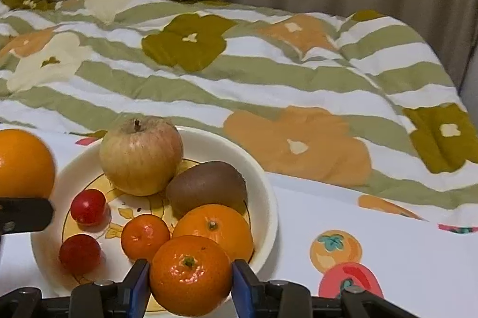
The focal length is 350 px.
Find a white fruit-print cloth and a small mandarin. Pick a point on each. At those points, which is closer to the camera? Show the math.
White fruit-print cloth: pixel (394, 253), depth ≈ 26.5 cm
Small mandarin: pixel (189, 275), depth ≈ 12.6 cm
Comparison: 12.6 < 26.5
Closer: small mandarin
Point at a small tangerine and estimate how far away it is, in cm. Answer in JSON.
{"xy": [145, 235], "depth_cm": 25.2}
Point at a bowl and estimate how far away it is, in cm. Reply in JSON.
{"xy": [269, 205], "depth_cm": 26.7}
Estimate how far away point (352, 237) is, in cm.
28.1
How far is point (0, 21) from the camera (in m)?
1.09
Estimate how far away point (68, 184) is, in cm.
31.1
